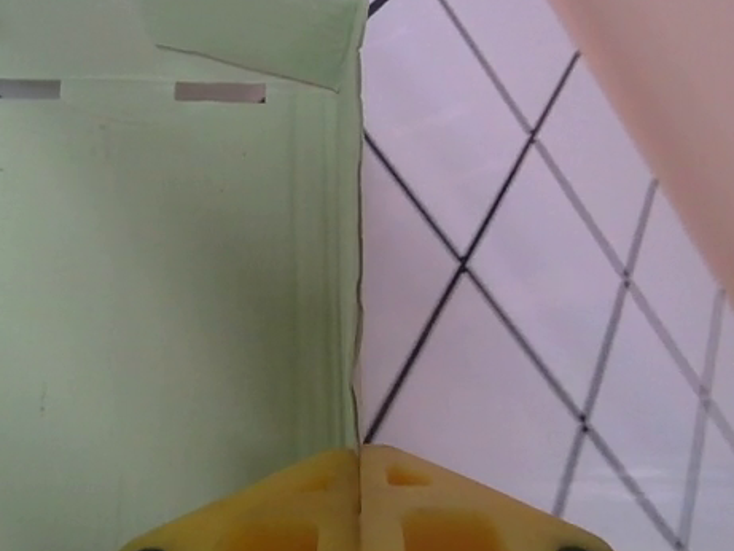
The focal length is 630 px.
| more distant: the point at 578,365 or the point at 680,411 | point at 680,411 |
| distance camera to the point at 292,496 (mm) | 76 |
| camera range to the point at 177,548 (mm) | 65 |
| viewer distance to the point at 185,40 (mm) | 152 |
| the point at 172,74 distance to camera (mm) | 150 |
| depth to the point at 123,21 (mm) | 150 |
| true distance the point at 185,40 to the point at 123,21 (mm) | 16 |
